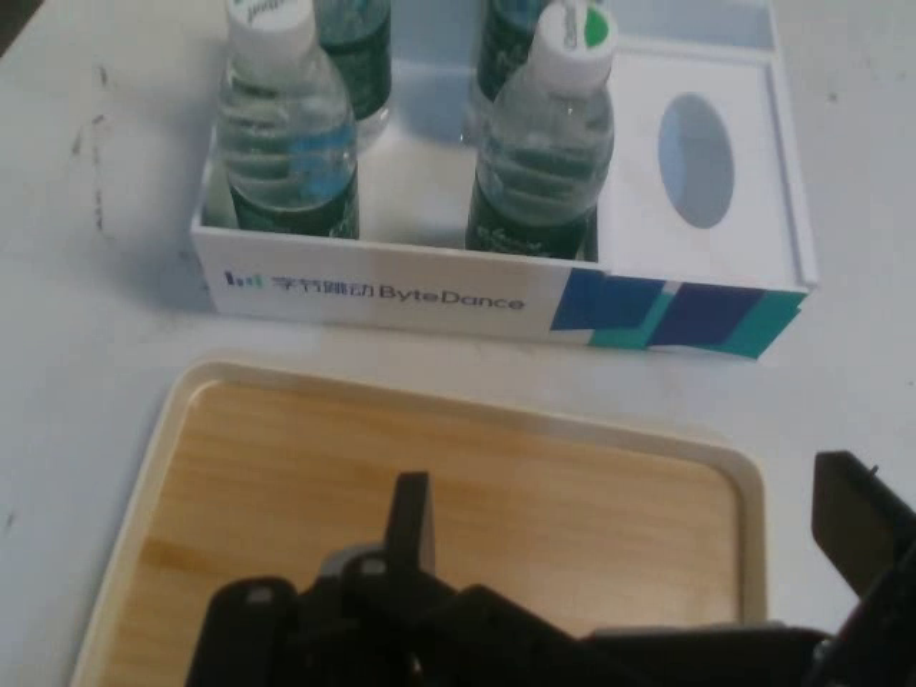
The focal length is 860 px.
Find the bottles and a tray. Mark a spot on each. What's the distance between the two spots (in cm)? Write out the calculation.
Bottles: at (286, 129), depth ≈ 35.5 cm
Tray: at (286, 473), depth ≈ 42.5 cm
Gap across the image ≈ 15.2 cm
Depth gap = 42.5 − 35.5 = 7.0 cm
Straight-line distance = √(gap across the image² + depth gap²) = √(15.2² + 7.0²) = 16.7 cm
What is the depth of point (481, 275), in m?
0.418
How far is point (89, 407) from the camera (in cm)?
43.4
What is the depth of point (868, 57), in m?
0.608
